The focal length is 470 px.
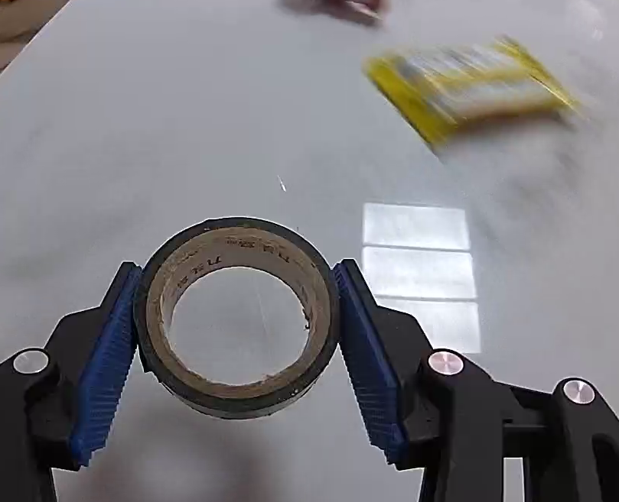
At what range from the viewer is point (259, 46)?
298 millimetres

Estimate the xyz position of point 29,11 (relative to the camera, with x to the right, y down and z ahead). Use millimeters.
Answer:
(-768, -646, 1011)

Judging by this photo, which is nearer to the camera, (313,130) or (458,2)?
(313,130)

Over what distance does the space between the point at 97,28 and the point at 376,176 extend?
252 millimetres

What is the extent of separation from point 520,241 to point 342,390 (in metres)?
0.11

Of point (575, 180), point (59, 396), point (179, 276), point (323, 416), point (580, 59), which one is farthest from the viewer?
point (580, 59)

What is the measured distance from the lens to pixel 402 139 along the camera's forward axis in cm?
24.7

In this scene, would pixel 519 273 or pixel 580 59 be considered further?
pixel 580 59

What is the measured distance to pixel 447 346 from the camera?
0.18m

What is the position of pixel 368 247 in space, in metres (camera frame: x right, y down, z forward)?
(0.025, -0.001, 0.204)

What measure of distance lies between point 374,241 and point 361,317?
0.11 meters

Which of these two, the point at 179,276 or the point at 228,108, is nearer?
the point at 179,276

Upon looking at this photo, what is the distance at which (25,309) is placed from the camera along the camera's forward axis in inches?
6.77

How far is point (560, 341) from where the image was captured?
0.590 ft

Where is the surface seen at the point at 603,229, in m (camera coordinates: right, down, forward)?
(0.158, -0.004, 0.217)

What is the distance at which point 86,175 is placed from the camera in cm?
21.8

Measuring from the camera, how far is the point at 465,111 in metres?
0.24

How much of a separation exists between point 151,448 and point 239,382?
0.04 metres

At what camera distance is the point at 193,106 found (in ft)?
0.83

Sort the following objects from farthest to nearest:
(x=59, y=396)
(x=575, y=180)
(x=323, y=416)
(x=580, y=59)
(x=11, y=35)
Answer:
(x=11, y=35) → (x=580, y=59) → (x=575, y=180) → (x=323, y=416) → (x=59, y=396)

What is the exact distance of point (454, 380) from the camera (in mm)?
77

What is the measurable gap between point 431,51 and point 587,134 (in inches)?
4.67

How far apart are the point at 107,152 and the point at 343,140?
12.6 cm
